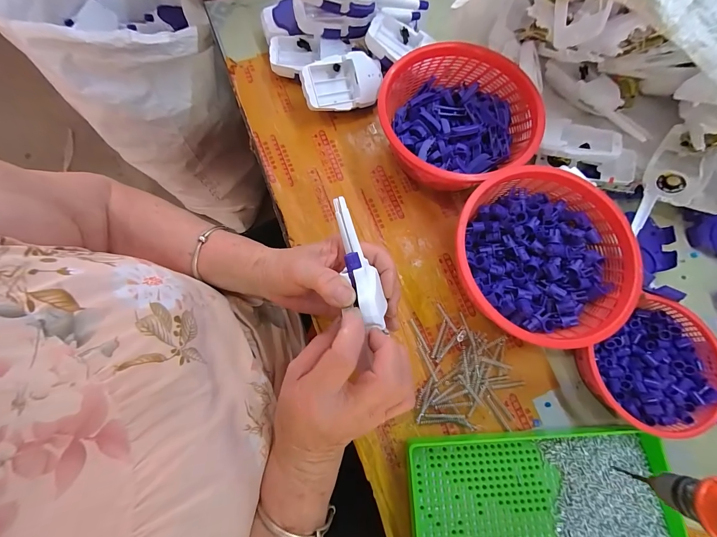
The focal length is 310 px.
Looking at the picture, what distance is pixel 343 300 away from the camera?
0.783ft

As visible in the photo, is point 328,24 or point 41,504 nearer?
point 41,504

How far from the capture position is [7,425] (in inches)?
5.79

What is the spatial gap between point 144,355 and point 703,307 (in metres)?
0.584

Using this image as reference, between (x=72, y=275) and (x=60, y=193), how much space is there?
0.121 metres

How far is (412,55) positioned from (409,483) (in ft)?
1.554

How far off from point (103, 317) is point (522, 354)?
38.6 centimetres

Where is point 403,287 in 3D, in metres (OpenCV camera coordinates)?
(0.053, 0.022, 0.366)

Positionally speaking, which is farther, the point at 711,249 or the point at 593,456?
the point at 711,249

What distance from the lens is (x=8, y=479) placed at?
0.141 m

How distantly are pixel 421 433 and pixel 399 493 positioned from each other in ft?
0.197

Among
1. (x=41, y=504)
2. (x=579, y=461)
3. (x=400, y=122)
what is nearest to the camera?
(x=41, y=504)

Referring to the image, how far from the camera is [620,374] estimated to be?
1.061 feet

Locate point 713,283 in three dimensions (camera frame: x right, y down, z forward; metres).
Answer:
(0.437, 0.019, 0.384)

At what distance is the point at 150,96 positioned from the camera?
52.5cm

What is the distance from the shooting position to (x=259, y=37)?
0.466 m

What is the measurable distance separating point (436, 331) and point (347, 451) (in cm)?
27.1

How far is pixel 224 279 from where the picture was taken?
31.5cm

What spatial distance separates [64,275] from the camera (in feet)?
0.622

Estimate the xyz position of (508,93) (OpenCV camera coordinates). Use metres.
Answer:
(0.186, -0.218, 0.387)

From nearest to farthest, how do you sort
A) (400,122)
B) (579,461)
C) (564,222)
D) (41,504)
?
(41,504)
(579,461)
(564,222)
(400,122)

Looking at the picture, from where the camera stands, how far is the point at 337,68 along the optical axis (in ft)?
1.302

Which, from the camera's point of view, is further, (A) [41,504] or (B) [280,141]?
(B) [280,141]
